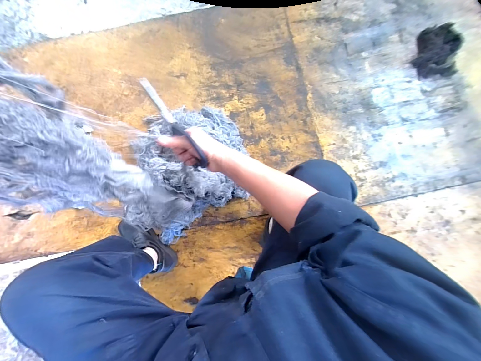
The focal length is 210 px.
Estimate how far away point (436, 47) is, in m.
1.011
